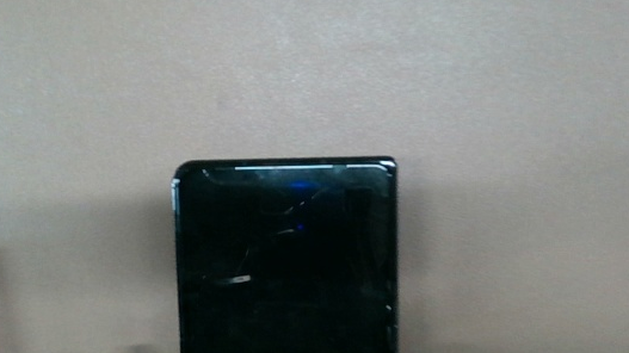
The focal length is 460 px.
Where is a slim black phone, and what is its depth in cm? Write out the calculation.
Position in the image: (285, 241)
Edges: (180, 320), (396, 318)
Apparent size = sqrt((396 - 180)^2 + (320 - 318)^2) = 216 px
Actual size ≈ 6.8 cm
Distance = focal length * actual size / apparent size = 460 * 6.8 / 216 = 14.5 cm
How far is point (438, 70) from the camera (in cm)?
14.7
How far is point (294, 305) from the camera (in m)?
0.14
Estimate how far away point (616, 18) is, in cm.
14.4
